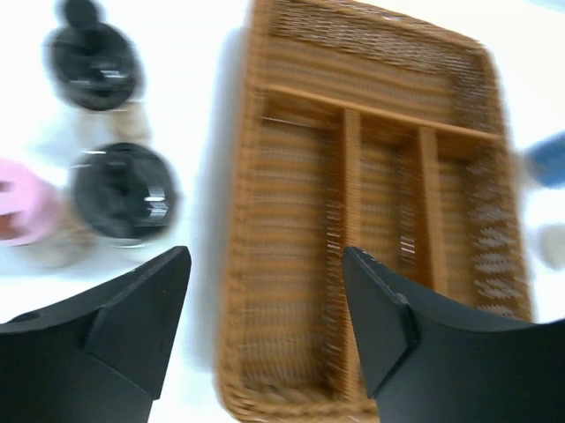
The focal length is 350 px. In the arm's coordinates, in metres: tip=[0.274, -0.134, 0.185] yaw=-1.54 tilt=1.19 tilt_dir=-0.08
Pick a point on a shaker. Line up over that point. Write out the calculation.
Shaker: pixel (94, 65)
Going straight down, the gripper lands at: (225, 282)
Offset right in the image ≈ -0.097 m
Offset up in the image ≈ 0.125 m
Image right, in the arm's axes = (cos(yaw), sin(yaw)) = (cos(-1.54), sin(-1.54)) = (0.031, -1.000)
Image up, in the arm's axes = (-sin(yaw), cos(yaw)) = (1.000, 0.031)
Move = offset right * image right + offset up * image up = -0.097 * (0.031, -1.000) + 0.125 * (1.000, 0.031) = (0.122, 0.101) m
Target = tip + move = (0.274, -0.134) + (0.122, 0.101) = (0.396, -0.033) m
Distance to move = sqrt(0.122^2 + 0.101^2) = 0.158 m
Lined up already (within 0.02 m)? 0.158 >= 0.02, so no
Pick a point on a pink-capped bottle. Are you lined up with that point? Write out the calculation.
Pink-capped bottle: pixel (38, 225)
Going straight down, the gripper lands at: (225, 282)
Offset right in the image ≈ -0.118 m
Offset up in the image ≈ 0.026 m
Image right, in the arm's axes = (cos(yaw), sin(yaw)) = (cos(-1.54), sin(-1.54)) = (0.031, -1.000)
Image up, in the arm's axes = (-sin(yaw), cos(yaw)) = (1.000, 0.031)
Move = offset right * image right + offset up * image up = -0.118 * (0.031, -1.000) + 0.026 * (1.000, 0.031) = (0.022, 0.119) m
Target = tip + move = (0.274, -0.134) + (0.022, 0.119) = (0.296, -0.015) m
Distance to move = sqrt(0.022^2 + 0.119^2) = 0.121 m
Lined up (within 0.02 m)? 0.121 >= 0.02, so no
